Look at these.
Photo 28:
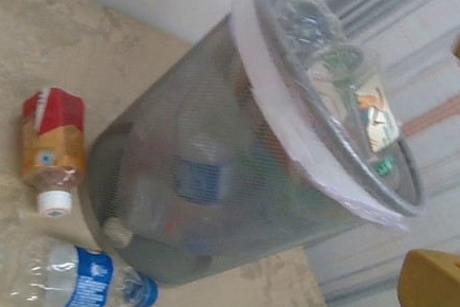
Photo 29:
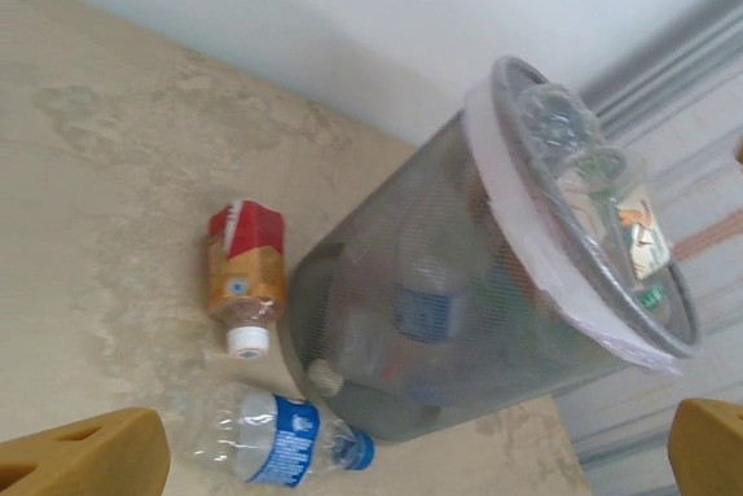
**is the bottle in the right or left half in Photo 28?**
Left

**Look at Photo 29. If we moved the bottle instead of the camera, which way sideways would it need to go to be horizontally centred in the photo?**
Right

